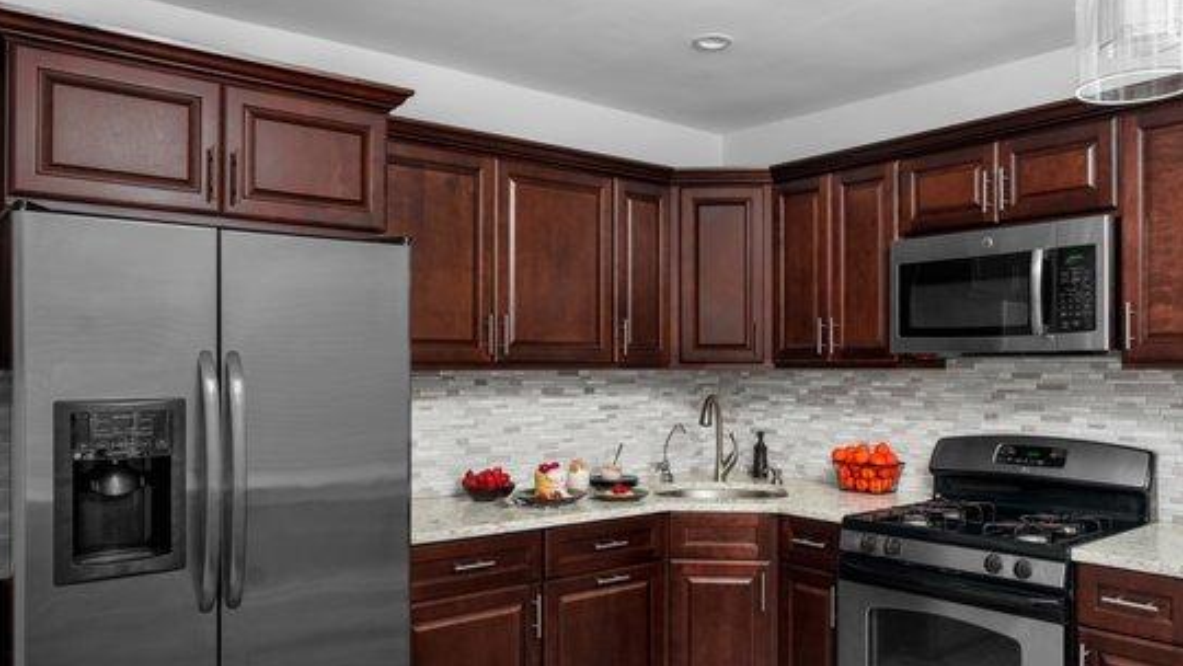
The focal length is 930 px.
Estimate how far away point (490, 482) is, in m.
3.40
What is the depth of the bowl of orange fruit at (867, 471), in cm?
367.8
